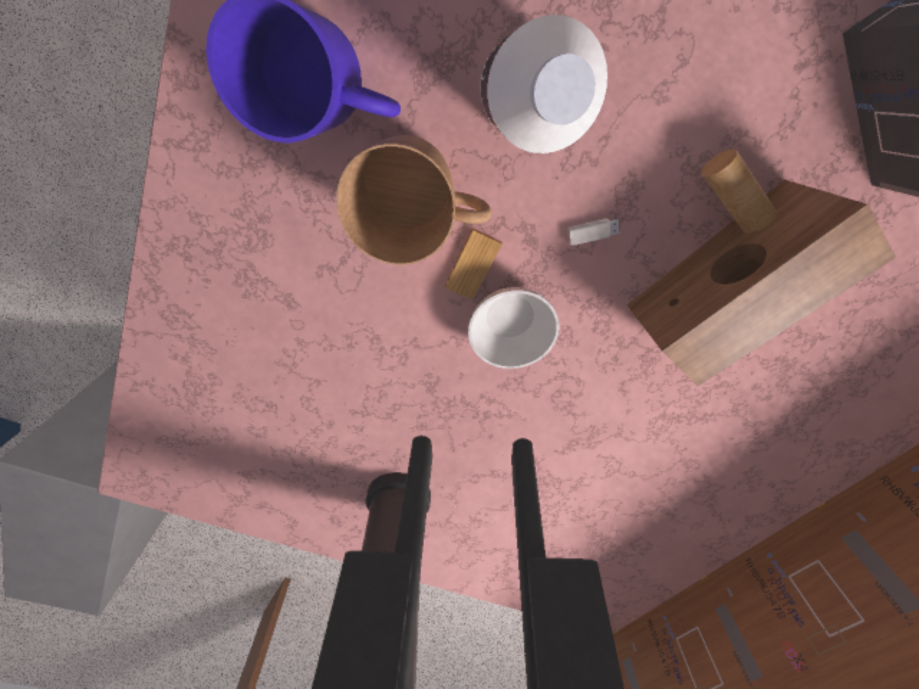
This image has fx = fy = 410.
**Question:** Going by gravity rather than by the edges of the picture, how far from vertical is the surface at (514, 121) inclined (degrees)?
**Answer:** Approx. 36°.

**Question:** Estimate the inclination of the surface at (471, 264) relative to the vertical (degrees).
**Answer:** Approx. 90°.

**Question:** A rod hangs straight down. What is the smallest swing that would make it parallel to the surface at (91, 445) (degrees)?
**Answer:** Approx. 0°.

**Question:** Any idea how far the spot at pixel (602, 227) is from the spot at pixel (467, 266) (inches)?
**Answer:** Approx. 5.1 inches.

